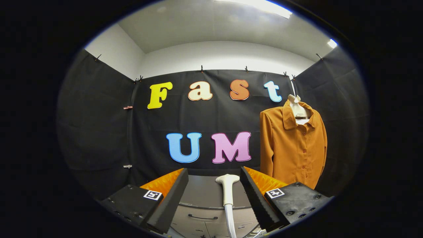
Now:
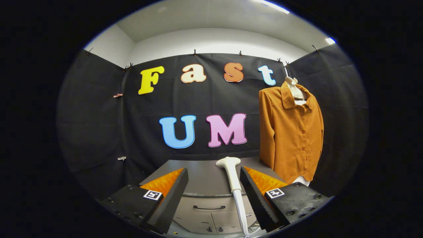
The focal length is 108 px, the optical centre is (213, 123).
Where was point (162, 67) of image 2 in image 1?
[170, 83]
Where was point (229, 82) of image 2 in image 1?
[235, 100]
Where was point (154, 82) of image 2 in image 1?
[163, 98]
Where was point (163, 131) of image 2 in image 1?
[169, 145]
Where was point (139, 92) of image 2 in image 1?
[148, 107]
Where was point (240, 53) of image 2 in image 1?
[245, 68]
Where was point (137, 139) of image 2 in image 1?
[144, 151]
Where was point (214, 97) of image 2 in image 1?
[220, 115]
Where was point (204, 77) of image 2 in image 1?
[210, 95]
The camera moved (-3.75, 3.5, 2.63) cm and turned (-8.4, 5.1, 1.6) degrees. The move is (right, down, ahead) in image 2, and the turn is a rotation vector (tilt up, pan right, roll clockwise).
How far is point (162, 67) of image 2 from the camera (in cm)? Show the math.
In image 1: (170, 83)
Lens distortion: too large to triangulate
Depth ≈ 86.0 cm
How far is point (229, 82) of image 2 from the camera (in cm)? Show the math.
In image 1: (235, 100)
Lens distortion: too large to triangulate
Depth ≈ 92.2 cm
